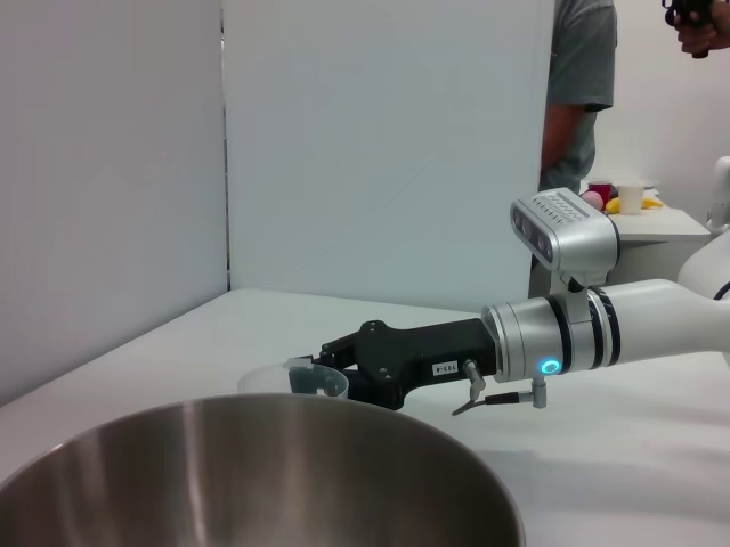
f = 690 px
Can you tell how far the cup at pixel (280, 374) is from the camera, in cm?
~48.4 cm
When you look at this picture and think about how far things are from the camera, which would you say is nearer, the spot at pixel (626, 60) or the person at pixel (582, 80)?
The person at pixel (582, 80)
what is distance of the spot at pixel (387, 190) to the camera
[cm]
~85.4 cm
Quick one: depth of the spot at pixel (88, 303), in cm?
~67.1 cm
Please estimate how far the person at pixel (582, 80) lies from the cup at pixel (280, 374). [cm]
~118.0 cm
